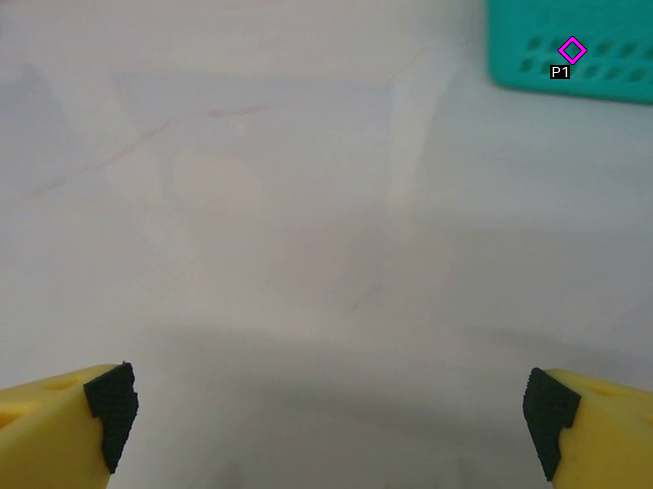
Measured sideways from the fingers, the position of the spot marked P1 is 12.3 centimeters right.
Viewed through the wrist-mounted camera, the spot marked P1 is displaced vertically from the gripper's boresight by 7.0 centimeters up.
